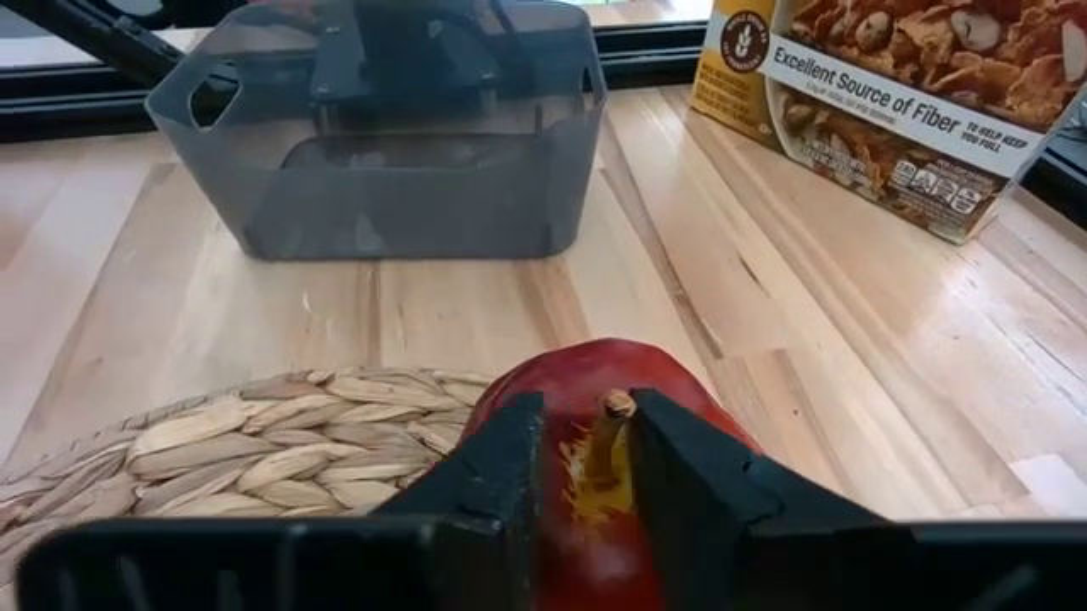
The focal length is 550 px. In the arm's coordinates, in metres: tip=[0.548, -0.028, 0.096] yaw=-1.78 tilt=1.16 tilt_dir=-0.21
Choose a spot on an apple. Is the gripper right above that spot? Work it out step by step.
Apple: pixel (585, 423)
Going straight down, the gripper lands at: (593, 404)
Offset right in the picture ≈ -0.002 m
Offset up in the picture ≈ -0.005 m
Picture right, in the arm's axes = (cos(yaw), sin(yaw)) = (cos(-1.78), sin(-1.78)) = (-0.208, -0.978)
Picture up, in the arm's axes = (-sin(yaw), cos(yaw)) = (0.978, -0.208)
Move = offset right × picture right + offset up × picture up = -0.002 × (-0.208, -0.978) + (-0.005) × (0.978, -0.208) = (-0.004, 0.003) m
Target = tip + move = (0.548, -0.028) + (-0.004, 0.003) = (0.544, -0.025) m
Length of the move = √((-0.004)² + 0.003²) = 0.005 m
Lined up (within 0.02 m)? 0.005 < 0.02, so yes
